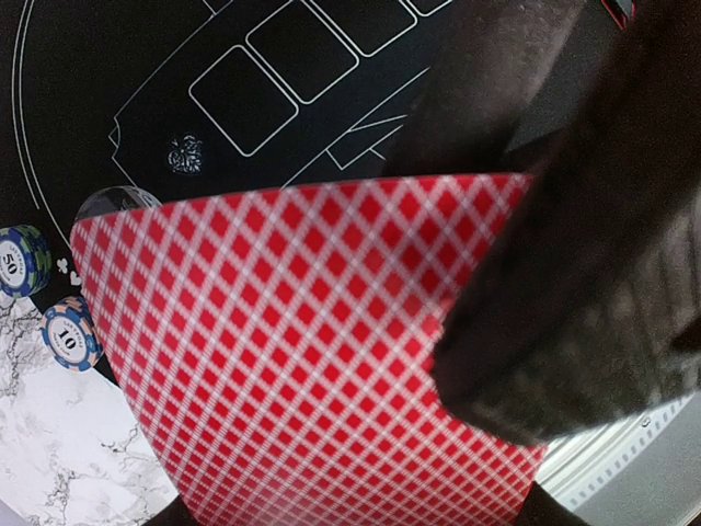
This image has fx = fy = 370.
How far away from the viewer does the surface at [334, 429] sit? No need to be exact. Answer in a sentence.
In camera coordinates, the surface at [334, 429] has a depth of 2 inches.
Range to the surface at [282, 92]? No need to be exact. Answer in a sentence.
From the lens, the surface at [282, 92] is about 6 inches away.
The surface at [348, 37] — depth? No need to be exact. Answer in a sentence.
The camera is separated from the surface at [348, 37] by 6 inches.
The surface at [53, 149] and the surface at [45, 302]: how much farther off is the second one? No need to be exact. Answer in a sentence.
The surface at [45, 302] sits deeper in the scene than the surface at [53, 149], by 1 inch.
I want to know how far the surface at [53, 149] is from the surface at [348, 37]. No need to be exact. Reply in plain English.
Straight-line distance, the surface at [53, 149] to the surface at [348, 37]: 6 inches.
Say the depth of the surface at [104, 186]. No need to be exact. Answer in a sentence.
The camera sees the surface at [104, 186] at a depth of 6 inches.
